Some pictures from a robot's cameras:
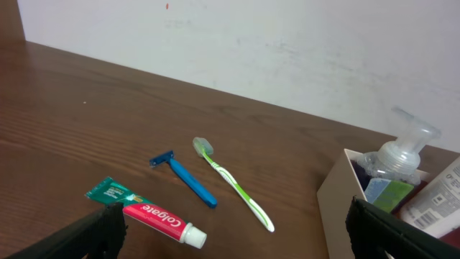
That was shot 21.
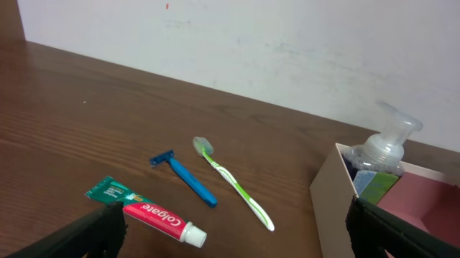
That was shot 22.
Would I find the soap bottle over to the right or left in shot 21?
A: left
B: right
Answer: B
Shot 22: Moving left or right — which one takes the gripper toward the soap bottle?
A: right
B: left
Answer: A
